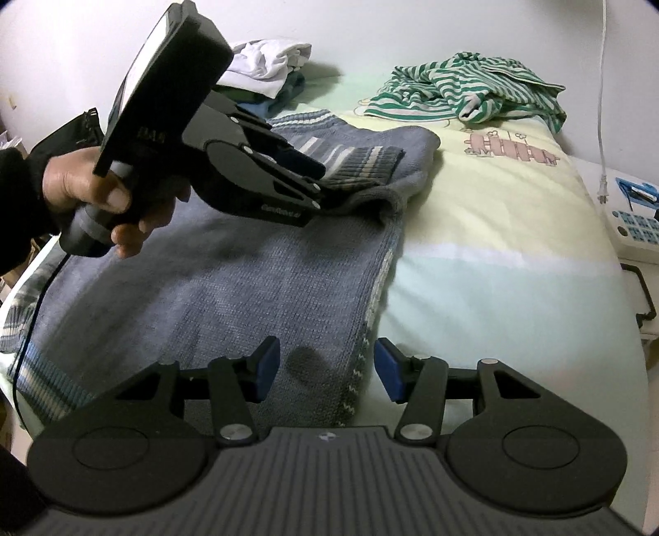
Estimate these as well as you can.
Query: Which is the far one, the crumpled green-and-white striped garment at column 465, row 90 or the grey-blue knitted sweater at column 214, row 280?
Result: the crumpled green-and-white striped garment
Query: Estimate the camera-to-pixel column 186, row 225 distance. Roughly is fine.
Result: roughly 278mm
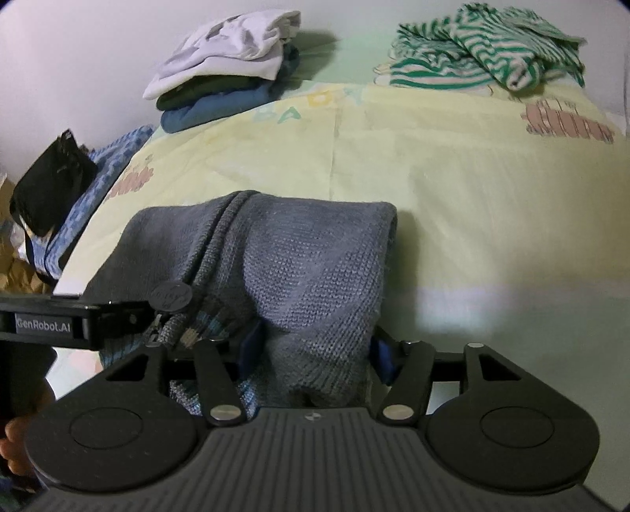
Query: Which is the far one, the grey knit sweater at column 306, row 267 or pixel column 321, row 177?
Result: pixel column 321, row 177
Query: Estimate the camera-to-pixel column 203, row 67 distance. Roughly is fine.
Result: roughly 340mm
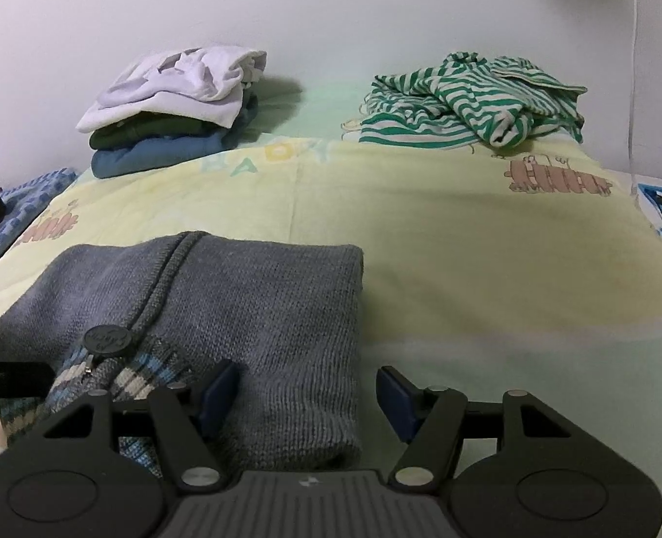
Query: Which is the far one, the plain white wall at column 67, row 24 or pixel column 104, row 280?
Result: the plain white wall at column 67, row 24
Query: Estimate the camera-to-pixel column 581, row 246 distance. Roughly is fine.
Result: roughly 237mm
